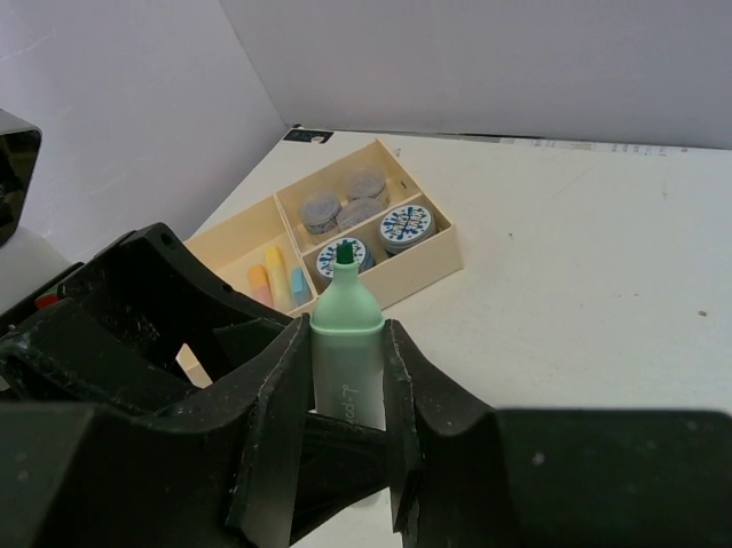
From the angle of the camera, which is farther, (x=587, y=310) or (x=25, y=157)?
(x=587, y=310)

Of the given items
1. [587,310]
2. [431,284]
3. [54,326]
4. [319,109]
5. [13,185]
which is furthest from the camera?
[319,109]

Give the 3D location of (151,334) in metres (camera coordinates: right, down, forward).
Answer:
(-0.079, 0.022, 0.165)

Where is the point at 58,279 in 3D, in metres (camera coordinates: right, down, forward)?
(-0.104, 0.002, 0.151)

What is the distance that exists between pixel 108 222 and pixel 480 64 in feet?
1.964

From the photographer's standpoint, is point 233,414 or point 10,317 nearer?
point 233,414

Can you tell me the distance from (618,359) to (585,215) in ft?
0.618

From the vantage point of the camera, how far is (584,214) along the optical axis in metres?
0.523

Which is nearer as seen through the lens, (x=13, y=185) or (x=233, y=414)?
(x=233, y=414)

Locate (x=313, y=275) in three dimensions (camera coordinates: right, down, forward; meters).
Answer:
(-0.062, 0.001, 0.527)

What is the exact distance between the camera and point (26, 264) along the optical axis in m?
0.145

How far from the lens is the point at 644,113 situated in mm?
557

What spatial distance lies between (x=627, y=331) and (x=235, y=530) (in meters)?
0.442

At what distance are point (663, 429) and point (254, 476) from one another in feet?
0.190

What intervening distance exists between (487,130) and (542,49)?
15.3 centimetres

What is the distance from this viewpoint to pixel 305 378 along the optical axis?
0.409 feet

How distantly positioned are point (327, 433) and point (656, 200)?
51.5cm

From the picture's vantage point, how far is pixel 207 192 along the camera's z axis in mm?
818

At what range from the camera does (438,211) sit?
0.499 m

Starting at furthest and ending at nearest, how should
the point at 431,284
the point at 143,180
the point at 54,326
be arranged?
the point at 143,180
the point at 431,284
the point at 54,326

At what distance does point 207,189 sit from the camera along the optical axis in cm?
81.6

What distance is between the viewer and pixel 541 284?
19.01 inches

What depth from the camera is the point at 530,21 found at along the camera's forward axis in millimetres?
540
